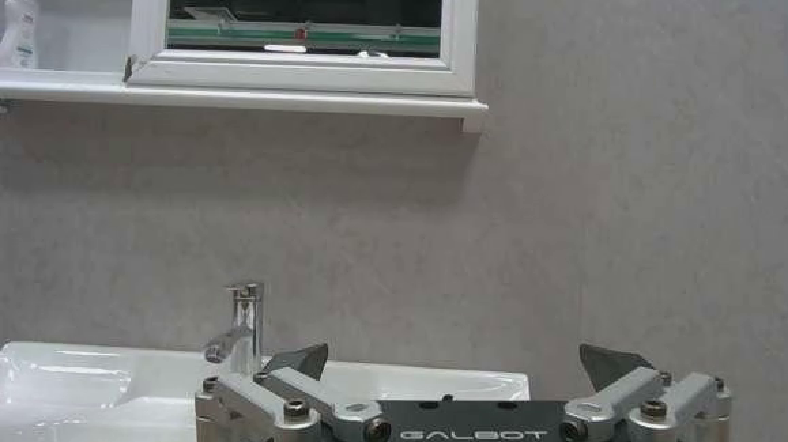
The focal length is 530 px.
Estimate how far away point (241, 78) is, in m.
0.702
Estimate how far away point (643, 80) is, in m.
0.790
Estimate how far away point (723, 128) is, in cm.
78.3
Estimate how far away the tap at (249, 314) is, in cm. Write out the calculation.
Actual size ~ 11.9 cm
Edge pixels: (230, 363), (262, 282)
Size in pixels = sqrt((262 - 230)**2 + (363 - 282)**2) = 87 px
Distance from the camera = focal length * actual size / size in pixels = 530 * 11.9 / 87 = 72.5 cm
